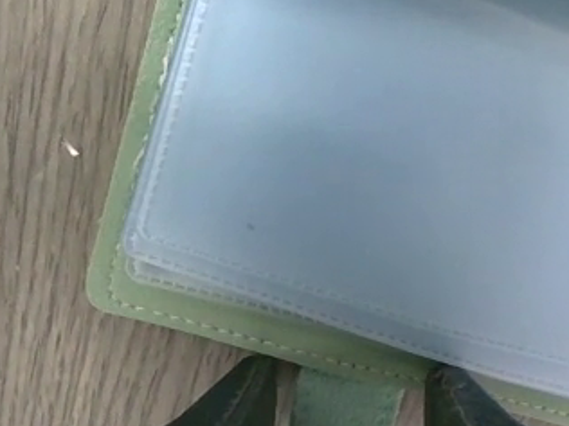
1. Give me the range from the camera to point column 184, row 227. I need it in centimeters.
12.3 cm
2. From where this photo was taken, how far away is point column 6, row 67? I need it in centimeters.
12.5 cm
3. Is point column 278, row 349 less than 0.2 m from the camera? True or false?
True
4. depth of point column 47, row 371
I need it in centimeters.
14.9 cm
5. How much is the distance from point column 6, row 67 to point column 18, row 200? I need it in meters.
0.022 m
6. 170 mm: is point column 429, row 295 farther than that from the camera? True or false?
False
